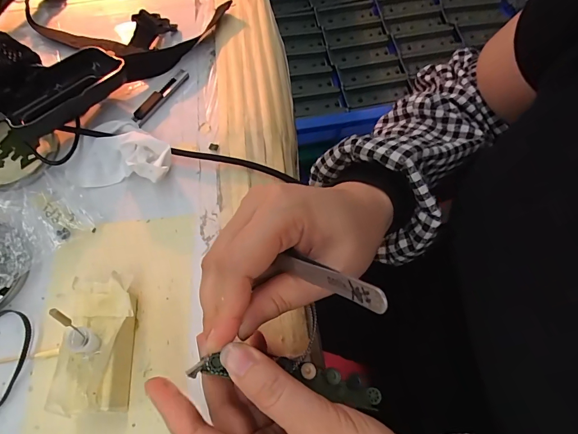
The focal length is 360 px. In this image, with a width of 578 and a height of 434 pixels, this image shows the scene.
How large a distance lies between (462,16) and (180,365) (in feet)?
2.240

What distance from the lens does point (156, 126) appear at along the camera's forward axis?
323 millimetres

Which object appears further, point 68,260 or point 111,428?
point 68,260

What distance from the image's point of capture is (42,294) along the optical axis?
24.6 centimetres

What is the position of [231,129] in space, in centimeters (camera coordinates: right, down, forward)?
(-5.3, -7.6, 31.8)

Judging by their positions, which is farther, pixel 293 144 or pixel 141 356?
pixel 293 144

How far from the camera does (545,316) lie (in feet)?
1.107

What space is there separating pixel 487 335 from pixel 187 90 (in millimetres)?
361

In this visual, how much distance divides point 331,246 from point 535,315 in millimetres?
250

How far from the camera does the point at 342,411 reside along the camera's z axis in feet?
0.526

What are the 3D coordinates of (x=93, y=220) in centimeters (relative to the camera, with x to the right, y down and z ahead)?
(-15.9, 0.3, 27.4)

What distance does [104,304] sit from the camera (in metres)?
0.216

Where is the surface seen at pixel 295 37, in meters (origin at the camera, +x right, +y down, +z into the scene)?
(0.006, -0.293, 0.624)

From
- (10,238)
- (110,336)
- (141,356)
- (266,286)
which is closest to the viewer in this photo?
(266,286)

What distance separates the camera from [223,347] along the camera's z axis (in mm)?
168

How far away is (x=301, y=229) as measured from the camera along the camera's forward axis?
0.595 ft

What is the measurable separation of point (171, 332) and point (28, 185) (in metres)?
0.182

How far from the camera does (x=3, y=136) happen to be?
30.8 centimetres

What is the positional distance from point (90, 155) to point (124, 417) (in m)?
0.214

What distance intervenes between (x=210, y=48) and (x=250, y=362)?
0.321 meters

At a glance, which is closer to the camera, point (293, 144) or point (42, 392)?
point (42, 392)

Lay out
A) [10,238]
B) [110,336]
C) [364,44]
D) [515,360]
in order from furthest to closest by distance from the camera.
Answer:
[364,44], [515,360], [10,238], [110,336]

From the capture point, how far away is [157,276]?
261 millimetres
